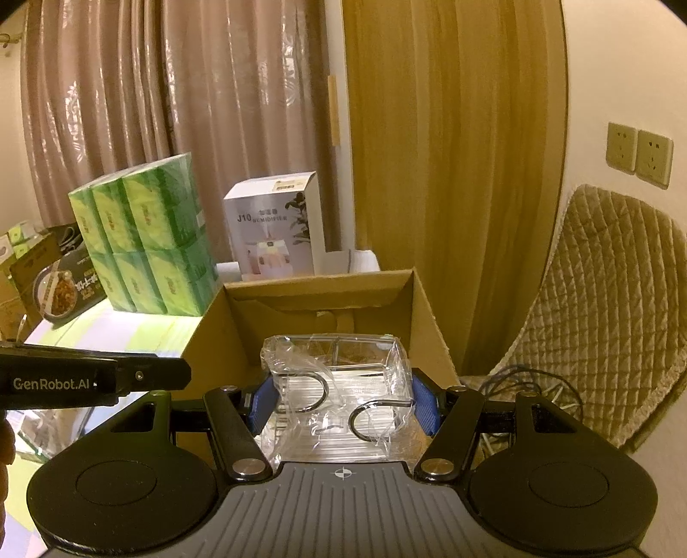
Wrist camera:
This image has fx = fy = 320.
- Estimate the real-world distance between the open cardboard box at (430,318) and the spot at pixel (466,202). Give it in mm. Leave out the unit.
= 460
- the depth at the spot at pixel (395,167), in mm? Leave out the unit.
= 580
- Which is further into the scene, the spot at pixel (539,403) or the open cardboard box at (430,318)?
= open cardboard box at (430,318)
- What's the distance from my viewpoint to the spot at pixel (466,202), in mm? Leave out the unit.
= 625
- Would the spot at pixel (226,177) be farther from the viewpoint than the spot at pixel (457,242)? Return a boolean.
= true
